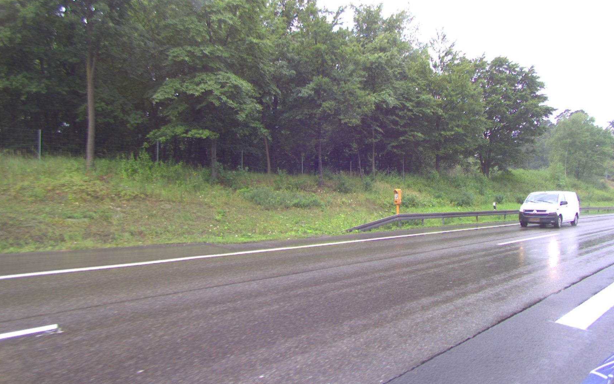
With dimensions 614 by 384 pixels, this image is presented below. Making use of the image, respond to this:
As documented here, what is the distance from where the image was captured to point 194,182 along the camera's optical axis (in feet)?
53.7

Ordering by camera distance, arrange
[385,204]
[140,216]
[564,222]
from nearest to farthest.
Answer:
[140,216] < [564,222] < [385,204]

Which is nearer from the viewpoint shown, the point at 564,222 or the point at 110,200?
the point at 110,200

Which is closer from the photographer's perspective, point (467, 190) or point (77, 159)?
point (77, 159)

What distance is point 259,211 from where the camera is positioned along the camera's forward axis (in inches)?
630

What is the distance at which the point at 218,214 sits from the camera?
1450cm

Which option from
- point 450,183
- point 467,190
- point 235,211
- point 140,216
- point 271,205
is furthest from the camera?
point 450,183

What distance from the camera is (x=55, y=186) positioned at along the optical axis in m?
12.9

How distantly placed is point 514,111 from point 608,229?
82.8 feet

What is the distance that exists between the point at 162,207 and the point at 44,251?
4.26 m

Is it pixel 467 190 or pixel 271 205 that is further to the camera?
pixel 467 190

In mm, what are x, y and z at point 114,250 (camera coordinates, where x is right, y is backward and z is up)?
(-5278, -9922, -1558)

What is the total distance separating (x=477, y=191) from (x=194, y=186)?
2649cm

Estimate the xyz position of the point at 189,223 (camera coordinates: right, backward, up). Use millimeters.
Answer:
(-4337, -13285, -1121)

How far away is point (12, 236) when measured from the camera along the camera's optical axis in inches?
400

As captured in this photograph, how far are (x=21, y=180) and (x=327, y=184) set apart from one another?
1569 cm

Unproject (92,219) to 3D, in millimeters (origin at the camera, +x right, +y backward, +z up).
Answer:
(-6949, -11755, -852)

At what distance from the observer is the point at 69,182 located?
13.2m

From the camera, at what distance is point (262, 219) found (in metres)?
15.2

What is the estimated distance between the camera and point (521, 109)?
118 ft

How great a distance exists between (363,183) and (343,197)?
359 cm

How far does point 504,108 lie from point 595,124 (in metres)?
38.4

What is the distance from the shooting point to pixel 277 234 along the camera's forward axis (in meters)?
13.7
